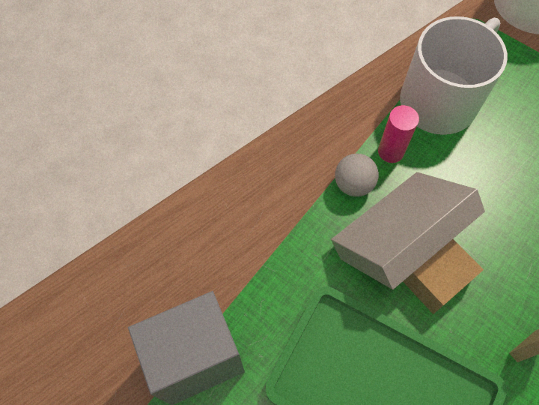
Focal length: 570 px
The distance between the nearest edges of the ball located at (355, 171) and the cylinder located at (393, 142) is 2.0 cm.
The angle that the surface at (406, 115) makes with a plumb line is 90°.
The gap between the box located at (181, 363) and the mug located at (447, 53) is 27.0 cm.
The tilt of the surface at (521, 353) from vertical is 0°.
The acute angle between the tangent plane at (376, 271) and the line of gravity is 0°.
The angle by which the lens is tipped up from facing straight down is 24°.
